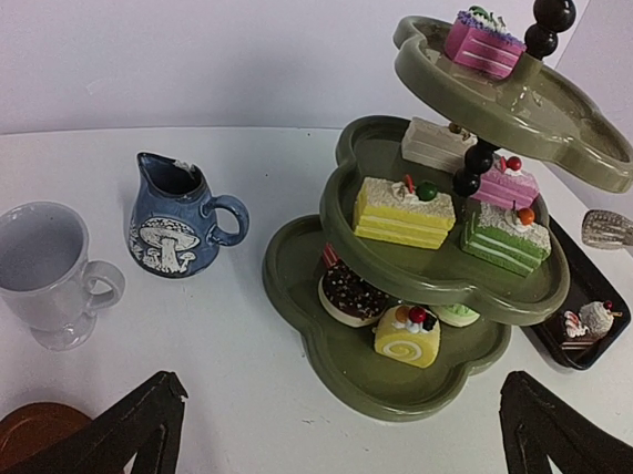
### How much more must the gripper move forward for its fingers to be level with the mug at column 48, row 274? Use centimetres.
12.8 cm

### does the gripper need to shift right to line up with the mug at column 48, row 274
no

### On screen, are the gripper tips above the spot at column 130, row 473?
yes

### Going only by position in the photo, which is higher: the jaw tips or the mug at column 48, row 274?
the mug at column 48, row 274

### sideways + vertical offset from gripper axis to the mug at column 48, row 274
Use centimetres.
left 23.8 cm, then down 6.5 cm

